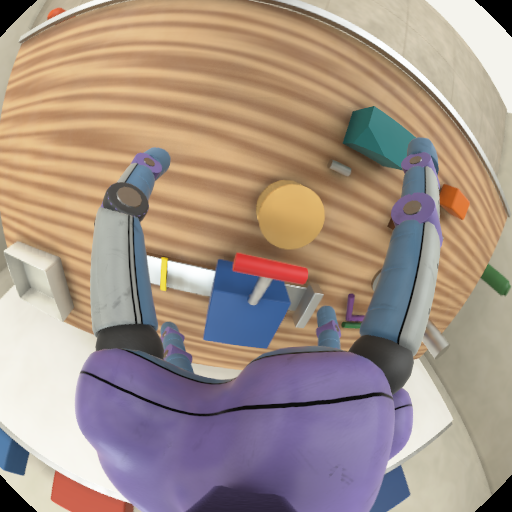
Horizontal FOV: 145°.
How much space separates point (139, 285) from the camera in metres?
0.058

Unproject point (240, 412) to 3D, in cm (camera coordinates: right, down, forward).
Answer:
(-0.2, 2.4, 2.5)

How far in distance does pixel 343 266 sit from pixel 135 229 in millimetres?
372

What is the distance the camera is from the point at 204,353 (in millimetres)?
468

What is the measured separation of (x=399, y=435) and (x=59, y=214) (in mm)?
517

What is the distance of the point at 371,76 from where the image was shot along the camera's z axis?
0.656 feet

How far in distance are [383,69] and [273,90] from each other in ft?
0.698

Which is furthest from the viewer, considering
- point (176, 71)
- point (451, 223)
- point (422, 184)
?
point (451, 223)

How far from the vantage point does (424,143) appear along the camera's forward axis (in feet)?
0.257

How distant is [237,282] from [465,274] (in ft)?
2.601

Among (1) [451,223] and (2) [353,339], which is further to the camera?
(2) [353,339]

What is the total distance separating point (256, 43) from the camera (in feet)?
0.581

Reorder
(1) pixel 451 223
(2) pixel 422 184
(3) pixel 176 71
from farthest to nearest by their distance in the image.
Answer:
(1) pixel 451 223, (3) pixel 176 71, (2) pixel 422 184

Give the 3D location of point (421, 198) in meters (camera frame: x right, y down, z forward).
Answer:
(0.070, -0.024, 0.063)

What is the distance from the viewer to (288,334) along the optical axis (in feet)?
1.480

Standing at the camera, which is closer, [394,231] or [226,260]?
[394,231]

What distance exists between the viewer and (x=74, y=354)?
0.546 meters

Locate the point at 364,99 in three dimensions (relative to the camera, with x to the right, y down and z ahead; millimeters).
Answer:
(173, -250, 223)

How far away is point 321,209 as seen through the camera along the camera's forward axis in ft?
0.833

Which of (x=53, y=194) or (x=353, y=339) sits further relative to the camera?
(x=353, y=339)

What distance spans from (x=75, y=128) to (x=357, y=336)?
80.0cm

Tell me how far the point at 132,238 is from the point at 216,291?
0.198 metres

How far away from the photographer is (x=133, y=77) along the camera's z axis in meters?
0.181
